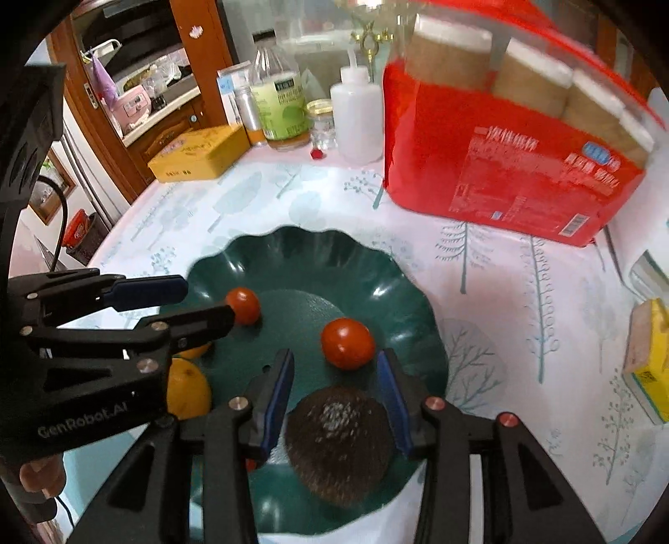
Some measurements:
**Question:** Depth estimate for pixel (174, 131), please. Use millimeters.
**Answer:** The camera is 918 mm from pixel (174, 131).

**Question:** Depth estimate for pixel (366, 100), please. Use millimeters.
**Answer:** The camera is 230 mm from pixel (366, 100).

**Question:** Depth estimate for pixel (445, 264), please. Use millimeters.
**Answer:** The camera is 212 mm from pixel (445, 264).

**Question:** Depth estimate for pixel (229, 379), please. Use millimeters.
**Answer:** The camera is 175 mm from pixel (229, 379).

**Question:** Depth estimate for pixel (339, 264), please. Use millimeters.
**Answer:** The camera is 204 mm from pixel (339, 264).

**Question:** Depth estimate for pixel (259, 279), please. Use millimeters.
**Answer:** The camera is 215 mm from pixel (259, 279).

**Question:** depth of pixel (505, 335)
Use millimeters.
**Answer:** Approximately 172 mm.

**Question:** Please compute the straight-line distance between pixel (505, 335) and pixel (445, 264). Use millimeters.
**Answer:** approx 83 mm

